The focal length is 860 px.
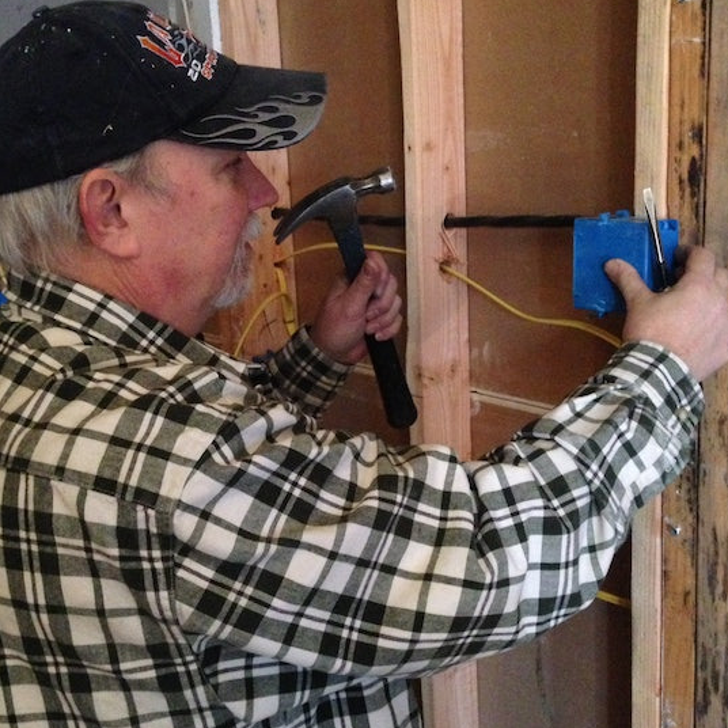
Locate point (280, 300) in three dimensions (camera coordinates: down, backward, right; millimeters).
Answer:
(-113, -1533, -149)

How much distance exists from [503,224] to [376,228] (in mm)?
280

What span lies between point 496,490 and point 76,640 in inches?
14.9

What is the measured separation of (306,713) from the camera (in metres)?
0.85

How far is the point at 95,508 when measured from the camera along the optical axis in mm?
698

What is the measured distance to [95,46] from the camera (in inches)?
32.1

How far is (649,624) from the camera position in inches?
39.0

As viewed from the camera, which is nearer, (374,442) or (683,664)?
(374,442)

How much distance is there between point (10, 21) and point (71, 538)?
1.83 meters

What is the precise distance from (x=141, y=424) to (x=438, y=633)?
0.30m

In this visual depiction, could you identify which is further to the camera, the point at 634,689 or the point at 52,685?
the point at 634,689

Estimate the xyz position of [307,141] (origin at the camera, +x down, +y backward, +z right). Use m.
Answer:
(-0.37, -1.44, -0.09)

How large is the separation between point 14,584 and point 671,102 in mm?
781

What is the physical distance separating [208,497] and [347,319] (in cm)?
57

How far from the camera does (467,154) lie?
1.16 m

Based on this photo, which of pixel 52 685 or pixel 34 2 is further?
pixel 34 2

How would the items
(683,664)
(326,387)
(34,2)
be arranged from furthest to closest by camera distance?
(34,2), (326,387), (683,664)

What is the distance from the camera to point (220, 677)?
0.74 m

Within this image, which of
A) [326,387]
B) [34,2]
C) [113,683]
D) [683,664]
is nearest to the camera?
[113,683]

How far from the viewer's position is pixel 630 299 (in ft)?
2.78

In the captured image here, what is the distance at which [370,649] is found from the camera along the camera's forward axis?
2.32 ft

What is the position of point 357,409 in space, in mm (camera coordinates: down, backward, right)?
(77, -1462, -10)

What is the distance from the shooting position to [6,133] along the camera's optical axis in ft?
2.71
